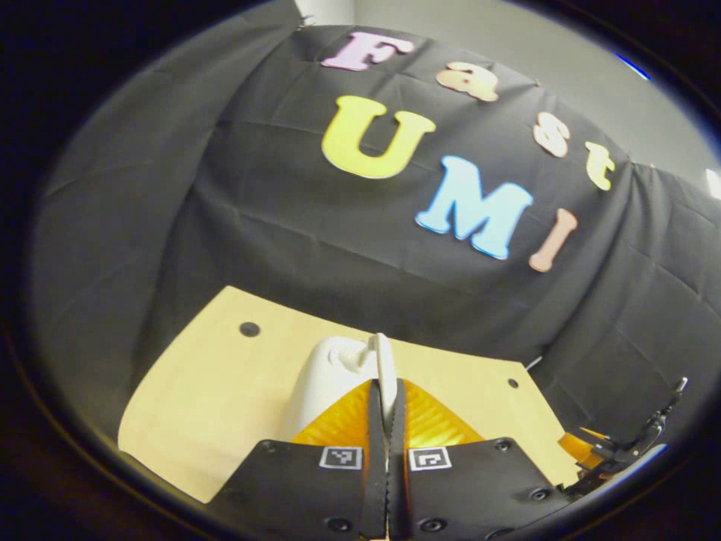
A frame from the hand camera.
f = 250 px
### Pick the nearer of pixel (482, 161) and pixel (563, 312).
That would be pixel (482, 161).

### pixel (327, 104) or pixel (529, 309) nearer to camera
Pixel (327, 104) is nearer.

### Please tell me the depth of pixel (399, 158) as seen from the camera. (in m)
Roughly 0.778 m.

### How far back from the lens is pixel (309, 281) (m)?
1.036 m from the camera.

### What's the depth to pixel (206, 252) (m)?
Roughly 1.069 m.

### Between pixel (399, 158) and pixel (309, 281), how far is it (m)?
It comes to 0.677 m.

